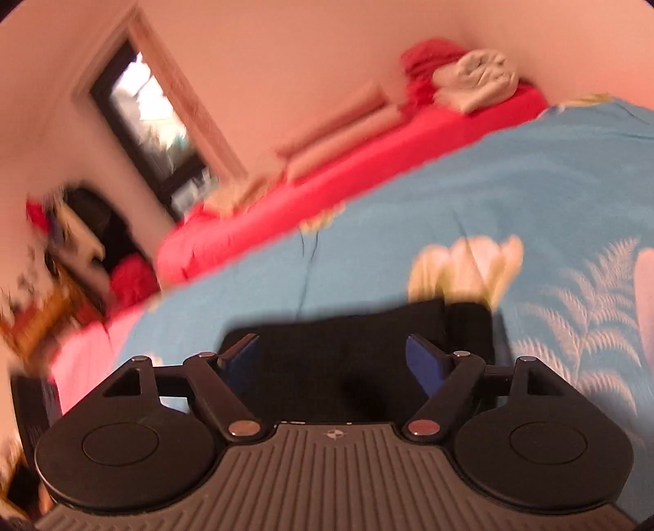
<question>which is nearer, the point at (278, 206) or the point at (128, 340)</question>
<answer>The point at (128, 340)</answer>
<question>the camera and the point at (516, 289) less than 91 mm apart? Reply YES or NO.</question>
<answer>NO</answer>
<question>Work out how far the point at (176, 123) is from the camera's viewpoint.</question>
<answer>1825 mm</answer>
